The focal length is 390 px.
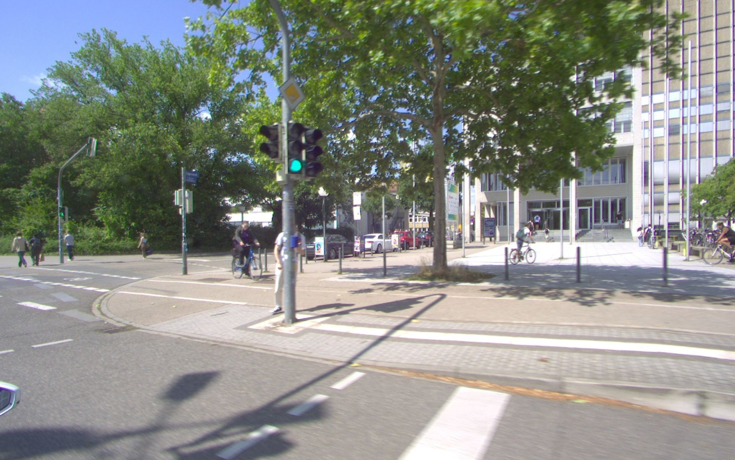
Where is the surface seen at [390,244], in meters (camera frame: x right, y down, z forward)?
(1.68, 0.99, 28.79)

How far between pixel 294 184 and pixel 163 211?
98.5 feet

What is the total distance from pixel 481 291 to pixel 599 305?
2.31 metres

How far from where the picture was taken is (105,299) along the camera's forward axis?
9.43 m

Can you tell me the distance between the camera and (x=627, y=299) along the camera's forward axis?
269 inches

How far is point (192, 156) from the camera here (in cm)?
2775

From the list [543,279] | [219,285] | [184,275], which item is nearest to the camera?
[543,279]

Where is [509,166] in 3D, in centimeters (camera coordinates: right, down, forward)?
(506, -217, 1398)

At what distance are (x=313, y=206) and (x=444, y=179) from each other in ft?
110

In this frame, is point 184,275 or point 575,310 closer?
point 575,310

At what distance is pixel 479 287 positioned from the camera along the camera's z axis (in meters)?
8.61

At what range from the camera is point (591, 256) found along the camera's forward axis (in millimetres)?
22710

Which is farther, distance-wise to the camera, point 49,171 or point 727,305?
point 49,171

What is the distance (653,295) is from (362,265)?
1210cm

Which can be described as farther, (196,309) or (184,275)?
(184,275)

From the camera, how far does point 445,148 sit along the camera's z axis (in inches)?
460

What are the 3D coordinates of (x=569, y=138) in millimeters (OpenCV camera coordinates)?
(4236, -1834, 8225)

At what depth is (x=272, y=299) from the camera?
28.2ft

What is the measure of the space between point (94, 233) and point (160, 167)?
6364 millimetres

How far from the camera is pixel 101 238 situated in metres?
28.4

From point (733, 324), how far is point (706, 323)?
295 mm

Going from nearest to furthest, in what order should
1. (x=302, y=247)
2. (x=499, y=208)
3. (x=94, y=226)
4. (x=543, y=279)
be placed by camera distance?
1. (x=302, y=247)
2. (x=543, y=279)
3. (x=94, y=226)
4. (x=499, y=208)

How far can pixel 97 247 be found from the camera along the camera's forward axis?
2773 centimetres
